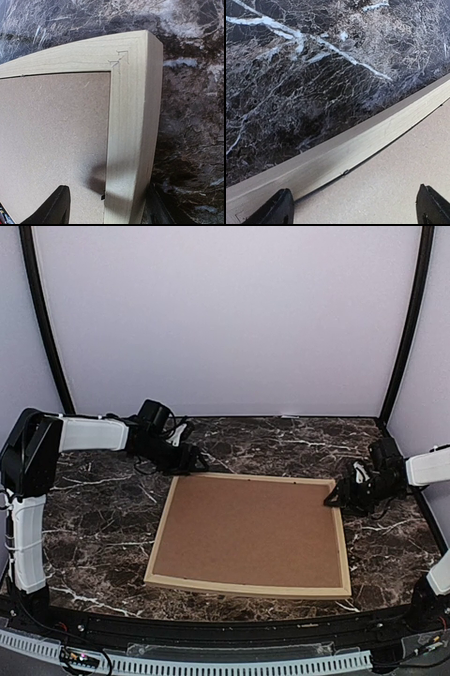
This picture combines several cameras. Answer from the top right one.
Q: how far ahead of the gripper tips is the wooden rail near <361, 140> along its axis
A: ~4 cm
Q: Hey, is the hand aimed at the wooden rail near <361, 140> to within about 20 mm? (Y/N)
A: Y
